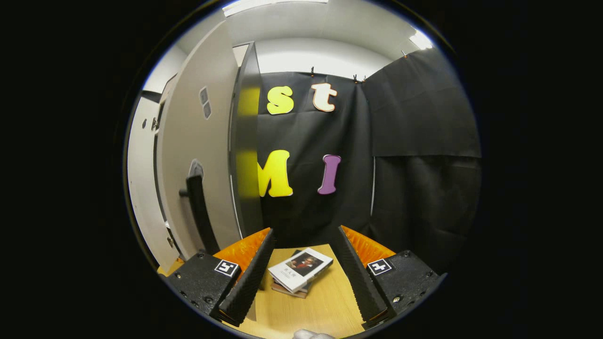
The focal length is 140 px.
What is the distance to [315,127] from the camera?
33.74 inches

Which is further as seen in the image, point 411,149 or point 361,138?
point 361,138

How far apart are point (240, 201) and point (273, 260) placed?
517mm

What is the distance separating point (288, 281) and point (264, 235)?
0.432 m

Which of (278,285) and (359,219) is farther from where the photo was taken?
(359,219)

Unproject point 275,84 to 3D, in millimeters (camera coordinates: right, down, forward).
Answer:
(-195, -806, 788)

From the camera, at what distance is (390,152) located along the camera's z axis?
747 millimetres

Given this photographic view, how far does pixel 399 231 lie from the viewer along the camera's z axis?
669 millimetres

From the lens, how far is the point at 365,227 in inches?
39.04

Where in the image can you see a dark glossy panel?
[246,141]

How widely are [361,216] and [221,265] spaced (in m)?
1.067

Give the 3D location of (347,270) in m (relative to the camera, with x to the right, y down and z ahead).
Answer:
(0.039, 0.088, 0.092)

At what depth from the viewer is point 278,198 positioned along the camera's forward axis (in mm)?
896

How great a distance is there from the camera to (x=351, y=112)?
2.947ft

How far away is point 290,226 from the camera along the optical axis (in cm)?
93.3

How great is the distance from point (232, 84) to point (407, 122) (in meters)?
0.833

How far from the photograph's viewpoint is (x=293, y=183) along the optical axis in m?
0.896

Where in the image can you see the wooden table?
(320, 306)

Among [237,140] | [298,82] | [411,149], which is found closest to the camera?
[237,140]
